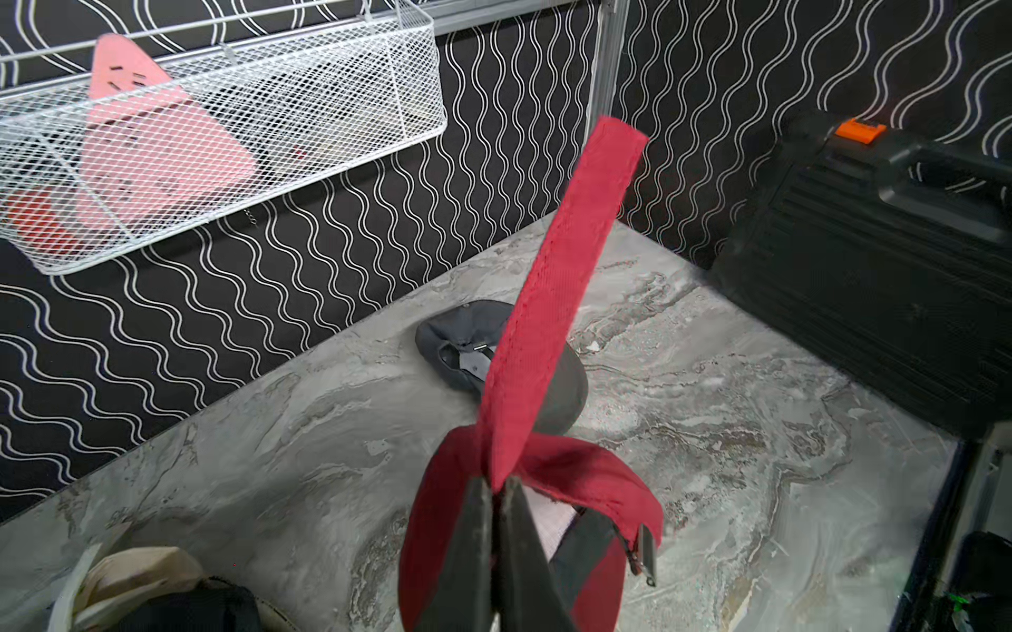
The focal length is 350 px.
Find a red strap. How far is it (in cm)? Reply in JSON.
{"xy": [532, 341], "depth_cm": 9.5}
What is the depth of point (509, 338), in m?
0.094
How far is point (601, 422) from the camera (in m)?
0.497
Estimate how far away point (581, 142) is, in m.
0.812
